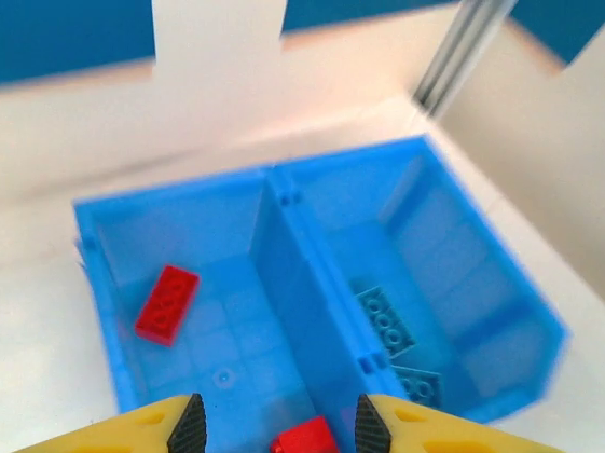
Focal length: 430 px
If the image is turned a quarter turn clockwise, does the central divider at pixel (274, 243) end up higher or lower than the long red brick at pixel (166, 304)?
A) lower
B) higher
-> A) lower
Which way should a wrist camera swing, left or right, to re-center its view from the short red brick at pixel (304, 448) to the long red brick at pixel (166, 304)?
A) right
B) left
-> B) left
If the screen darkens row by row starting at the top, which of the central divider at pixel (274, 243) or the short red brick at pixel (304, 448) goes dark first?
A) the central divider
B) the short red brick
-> A) the central divider
